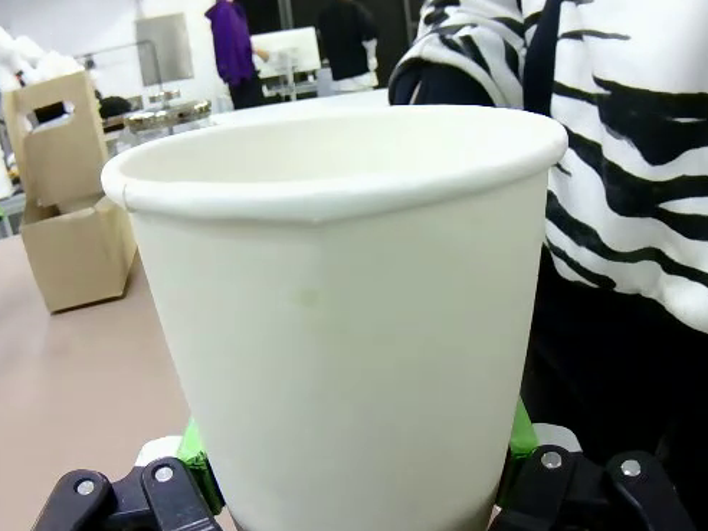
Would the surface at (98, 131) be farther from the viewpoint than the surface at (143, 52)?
Nope.
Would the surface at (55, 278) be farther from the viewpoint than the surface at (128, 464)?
Yep.
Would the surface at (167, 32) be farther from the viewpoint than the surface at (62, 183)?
Yep.
